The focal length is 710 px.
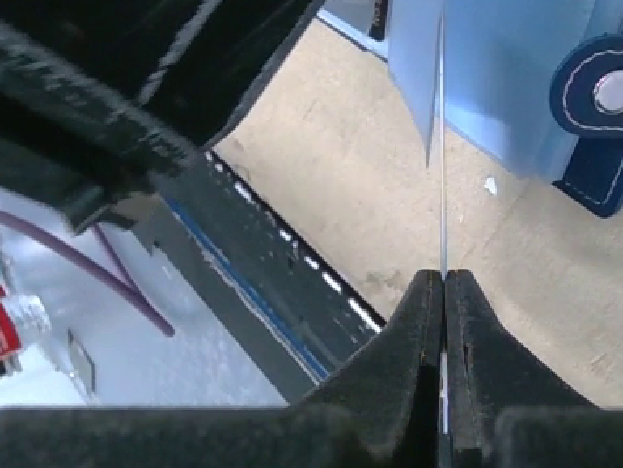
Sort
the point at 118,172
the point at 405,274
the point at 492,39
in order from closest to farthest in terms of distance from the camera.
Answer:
the point at 118,172, the point at 492,39, the point at 405,274

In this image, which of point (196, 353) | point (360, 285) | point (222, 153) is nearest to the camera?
point (360, 285)

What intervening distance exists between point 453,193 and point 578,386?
0.075 m

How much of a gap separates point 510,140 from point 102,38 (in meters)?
0.104

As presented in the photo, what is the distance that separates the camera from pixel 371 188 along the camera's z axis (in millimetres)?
269

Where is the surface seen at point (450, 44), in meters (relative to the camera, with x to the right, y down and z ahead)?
(0.039, -0.053, 0.191)

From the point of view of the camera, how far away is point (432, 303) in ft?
0.385

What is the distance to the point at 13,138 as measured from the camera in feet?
0.432

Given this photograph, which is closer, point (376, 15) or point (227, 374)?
point (376, 15)

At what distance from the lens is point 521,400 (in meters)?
0.077

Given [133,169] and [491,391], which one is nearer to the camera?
[491,391]

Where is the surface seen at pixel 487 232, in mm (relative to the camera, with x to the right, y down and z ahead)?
(58, 0, 224)

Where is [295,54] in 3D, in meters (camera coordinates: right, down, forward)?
(-0.005, -0.070, 0.279)

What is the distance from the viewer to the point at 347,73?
0.255 m

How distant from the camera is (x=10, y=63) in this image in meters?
0.122

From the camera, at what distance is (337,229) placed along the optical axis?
0.992ft

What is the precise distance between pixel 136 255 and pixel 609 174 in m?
0.406

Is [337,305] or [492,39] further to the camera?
[337,305]

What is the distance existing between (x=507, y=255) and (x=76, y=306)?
61.1cm

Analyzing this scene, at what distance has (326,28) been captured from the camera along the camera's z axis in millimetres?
254

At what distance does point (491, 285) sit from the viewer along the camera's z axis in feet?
0.764

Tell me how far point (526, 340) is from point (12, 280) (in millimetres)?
918

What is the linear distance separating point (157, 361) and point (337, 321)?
0.297 m
